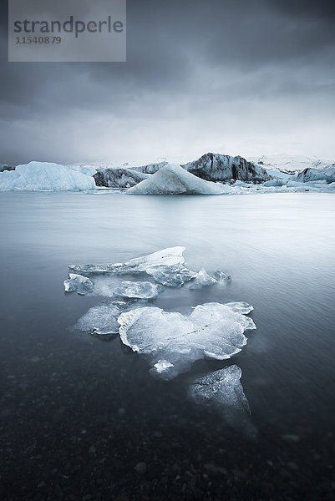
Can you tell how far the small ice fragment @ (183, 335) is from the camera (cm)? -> Measured from the camera, the small ice fragment @ (183, 335) is 198.3 centimeters away.
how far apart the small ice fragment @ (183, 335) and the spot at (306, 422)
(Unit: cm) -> The direct distance between the small ice fragment @ (183, 335) and the spot at (306, 422) works out to 78.7 centimeters.
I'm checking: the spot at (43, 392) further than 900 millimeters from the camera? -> yep
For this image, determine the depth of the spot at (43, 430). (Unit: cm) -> From the viewpoint of this photo, the spot at (43, 430) is 174.1 centimeters away.
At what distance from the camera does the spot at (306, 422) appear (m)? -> In this image, the depth of the spot at (306, 422) is roughly 1.760 meters.
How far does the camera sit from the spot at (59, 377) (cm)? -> The spot at (59, 377) lies at roughly 184.3 centimeters from the camera.
